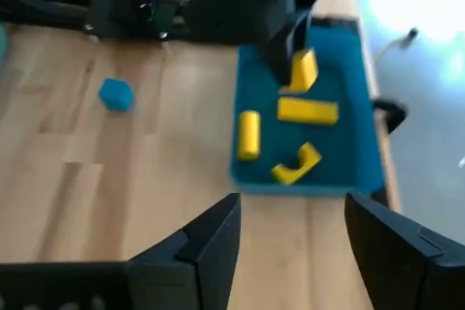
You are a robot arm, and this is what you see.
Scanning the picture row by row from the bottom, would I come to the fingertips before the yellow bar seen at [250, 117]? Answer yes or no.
yes
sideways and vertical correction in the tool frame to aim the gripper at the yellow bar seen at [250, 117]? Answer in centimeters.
left 3.8 cm, down 3.1 cm
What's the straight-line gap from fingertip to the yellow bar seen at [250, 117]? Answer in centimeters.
28.8 cm
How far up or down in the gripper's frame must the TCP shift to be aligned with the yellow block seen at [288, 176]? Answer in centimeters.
down 9.5 cm
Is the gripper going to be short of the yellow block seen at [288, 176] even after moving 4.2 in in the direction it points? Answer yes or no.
yes
